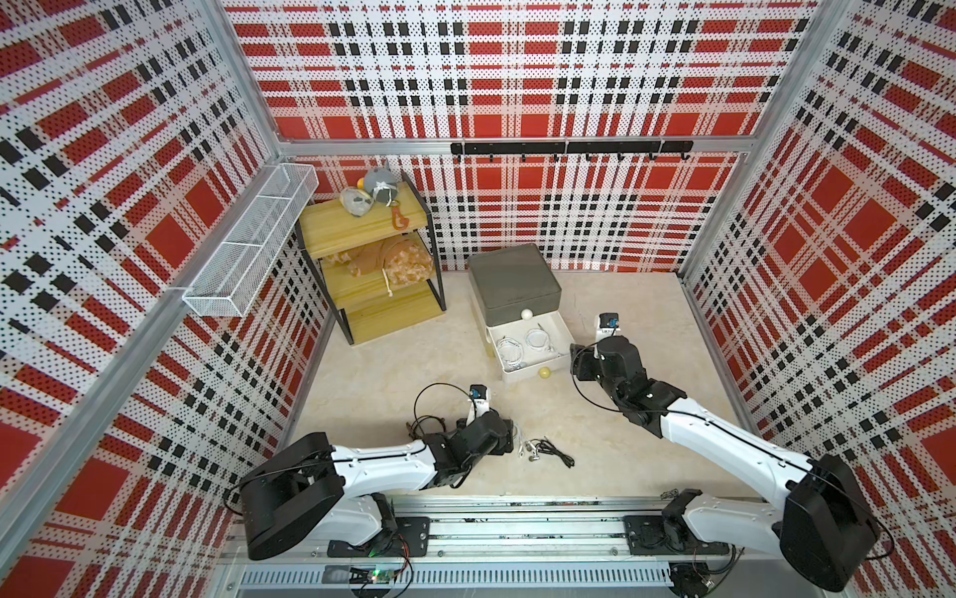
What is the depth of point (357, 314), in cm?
112.6
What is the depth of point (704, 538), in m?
0.615
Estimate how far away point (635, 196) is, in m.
1.067
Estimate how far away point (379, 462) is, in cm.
51.8
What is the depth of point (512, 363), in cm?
92.1
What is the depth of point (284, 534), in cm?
41.2
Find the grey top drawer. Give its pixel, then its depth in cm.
(511, 282), 92.3 cm
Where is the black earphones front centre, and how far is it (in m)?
(543, 446), 0.869 m
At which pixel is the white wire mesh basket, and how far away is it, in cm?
(227, 286), 69.4 cm
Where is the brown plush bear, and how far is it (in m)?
(405, 259), 0.901 m
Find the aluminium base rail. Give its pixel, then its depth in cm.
(496, 542), 74.6 cm
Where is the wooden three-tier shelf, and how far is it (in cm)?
(379, 265), 92.3 cm
